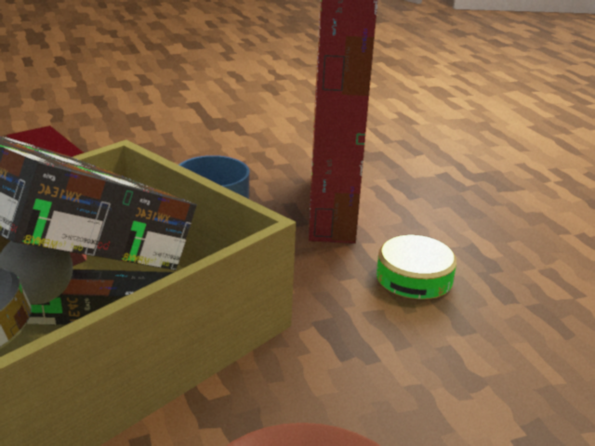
Which one is deeper in the image, the spot at x=83, y=227 or the ball at x=38, y=269? Answer: the ball at x=38, y=269
Which one is deeper in the image, the can at x=416, y=268 or the box at x=87, y=209? Answer: the can
Which one is deeper in the image, the spot at x=14, y=382 or the spot at x=171, y=392? Answer: the spot at x=171, y=392
Which one is deeper in the image, the spot at x=416, y=401 or the spot at x=414, y=94? Answer: the spot at x=414, y=94
Which one is deeper in the image, the spot at x=345, y=232 or the spot at x=26, y=327? Answer: the spot at x=345, y=232
Next, the distance between the can at x=416, y=268 and the box at x=87, y=209. Give it in m. Answer: 0.37 m
Any idea how far the ball at x=38, y=269 is from the spot at x=345, y=232, in m? Answer: 0.37 m
